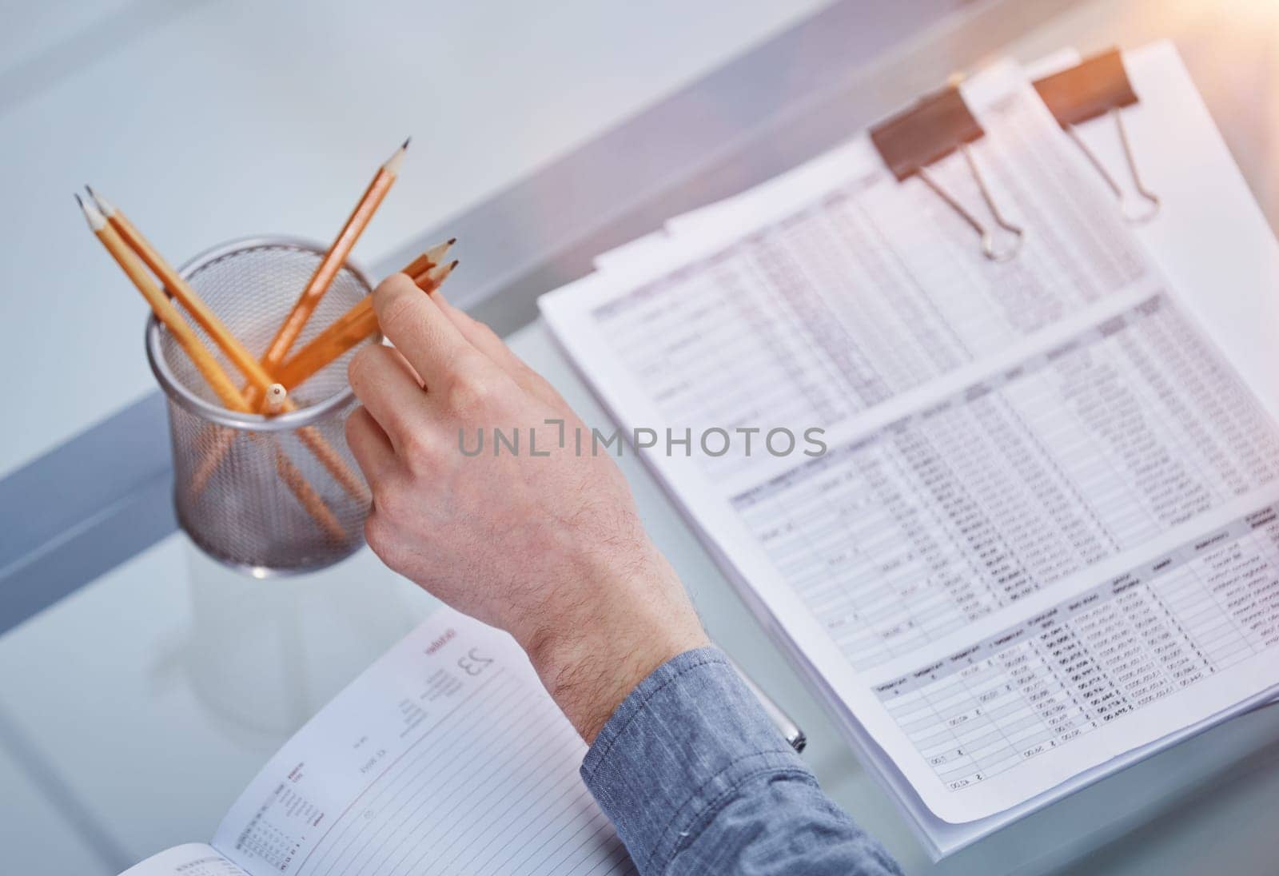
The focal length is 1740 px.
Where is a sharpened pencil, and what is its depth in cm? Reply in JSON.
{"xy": [201, 358], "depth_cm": 50.0}
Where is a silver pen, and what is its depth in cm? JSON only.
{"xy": [774, 713], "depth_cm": 54.0}
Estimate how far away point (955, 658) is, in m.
0.548
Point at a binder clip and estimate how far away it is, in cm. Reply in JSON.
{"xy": [935, 144], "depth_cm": 62.5}
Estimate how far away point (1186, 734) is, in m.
0.537
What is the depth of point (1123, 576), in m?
0.557
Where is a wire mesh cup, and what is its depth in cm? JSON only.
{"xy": [261, 455], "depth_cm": 51.1}
